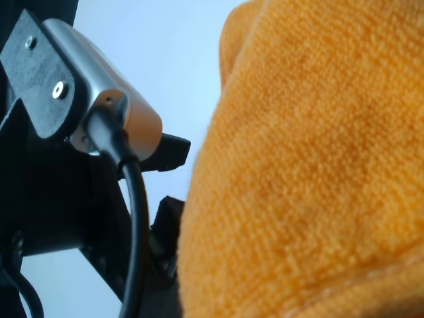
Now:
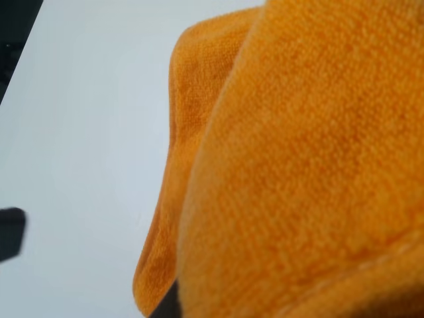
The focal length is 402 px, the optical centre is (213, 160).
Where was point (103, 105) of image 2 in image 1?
[151, 85]
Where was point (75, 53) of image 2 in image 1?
[121, 44]
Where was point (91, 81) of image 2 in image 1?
[137, 66]
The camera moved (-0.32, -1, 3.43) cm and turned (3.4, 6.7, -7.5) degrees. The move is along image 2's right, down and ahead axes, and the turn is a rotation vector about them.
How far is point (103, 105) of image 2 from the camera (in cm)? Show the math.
Same point in image 1: (151, 85)
Lens distortion: small
Corrected for the turn = (151, 85) rotated by (-3.4, -6.7, 7.5) degrees = (112, 97)
Parallax in x = 112 - 103 = 9 px, too small to triangulate
Estimated depth ~ 27.4 cm
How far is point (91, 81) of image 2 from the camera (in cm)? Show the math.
Same point in image 1: (137, 66)
Lens distortion: small
Corrected for the turn = (137, 66) rotated by (-3.4, -6.7, 7.5) degrees = (100, 76)
Parallax in x = 100 - 91 = 9 px, too small to triangulate
Estimated depth ~ 28.9 cm
